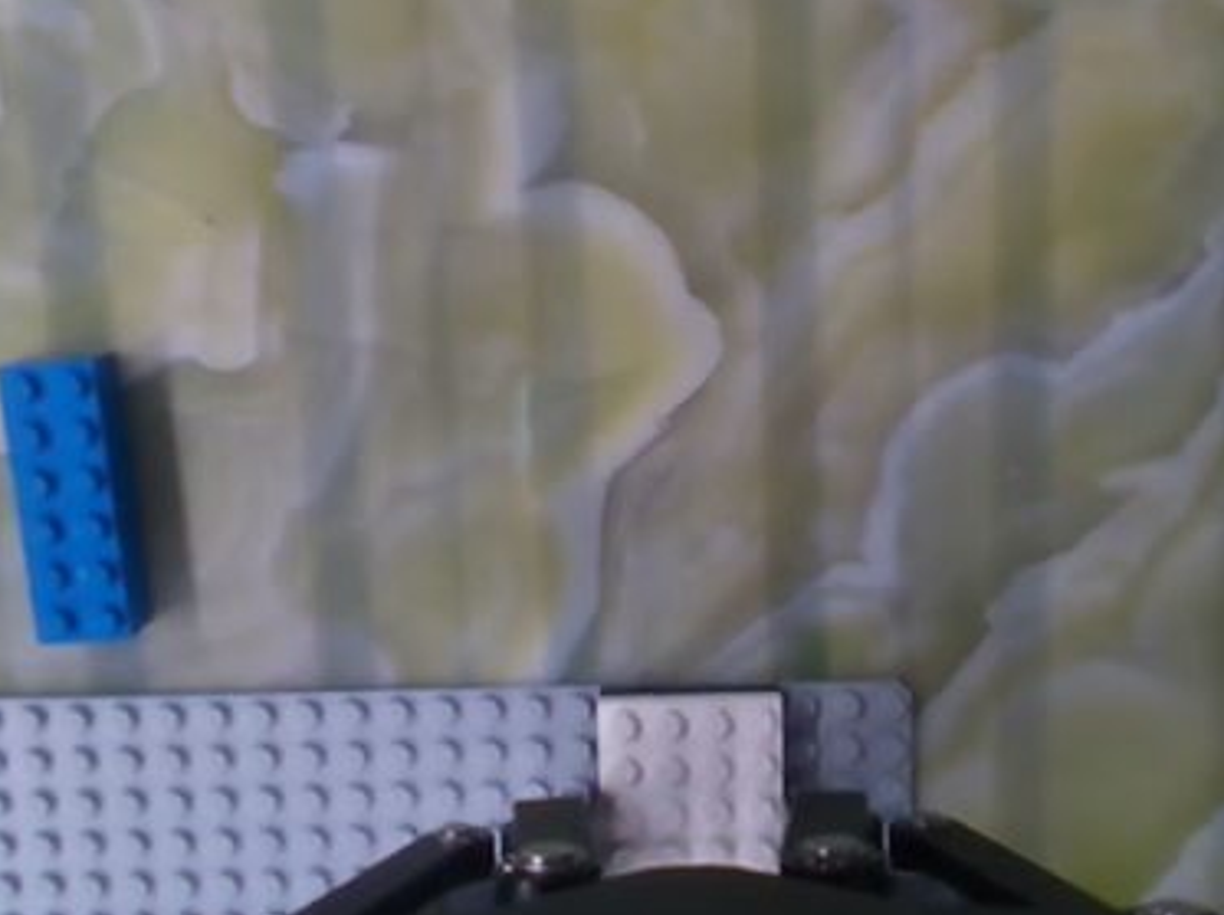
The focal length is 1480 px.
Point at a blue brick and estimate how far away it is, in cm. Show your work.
Position in the image: (60, 395)
Edge pixels: (56, 361), (98, 640)
Size in the image = √((98 - 56)² + (640 - 361)²) = 282 px
Real size ≈ 4.7 cm
Distance from the camera = focal length × real size / size in the image = 1480 × 4.7 / 282 = 24.7 cm
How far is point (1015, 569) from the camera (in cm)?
26.1
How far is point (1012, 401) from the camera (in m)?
0.255
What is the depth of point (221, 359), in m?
0.251
